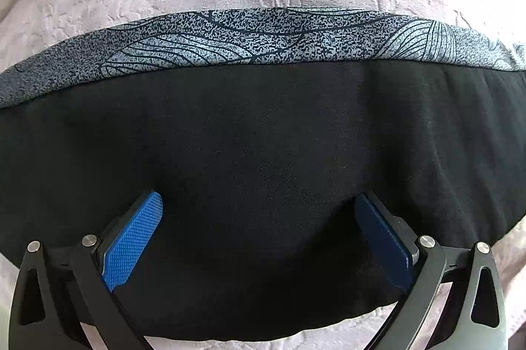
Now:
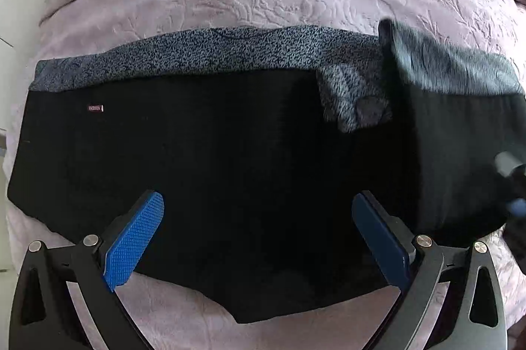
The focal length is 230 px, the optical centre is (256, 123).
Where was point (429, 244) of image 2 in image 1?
on the gripper
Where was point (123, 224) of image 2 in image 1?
on the gripper
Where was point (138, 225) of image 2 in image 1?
on the gripper
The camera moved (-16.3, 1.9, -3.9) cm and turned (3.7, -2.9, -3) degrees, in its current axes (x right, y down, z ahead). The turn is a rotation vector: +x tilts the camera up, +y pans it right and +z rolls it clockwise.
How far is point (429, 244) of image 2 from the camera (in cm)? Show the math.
Same point in image 1: it moves with the camera, so can't triangulate
Depth by eye: about 5.7 cm
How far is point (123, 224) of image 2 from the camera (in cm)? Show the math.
Same point in image 1: it moves with the camera, so can't triangulate
Depth by eye: about 7.5 cm
